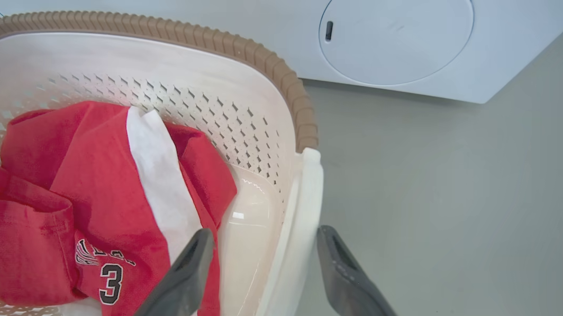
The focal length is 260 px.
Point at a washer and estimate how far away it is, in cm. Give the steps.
Pixel: (397, 43)
Endpoints: (320, 42), (466, 42)
Size in pixels = 466 - 320 = 146 px
Physical size ≈ 10.6 cm
Distance = focal length · physical size / size in pixels = 260 · 10.6 / 146 = 18.9 cm
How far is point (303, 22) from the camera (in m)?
0.210
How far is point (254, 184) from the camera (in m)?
0.249
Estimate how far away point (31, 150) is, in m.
0.195
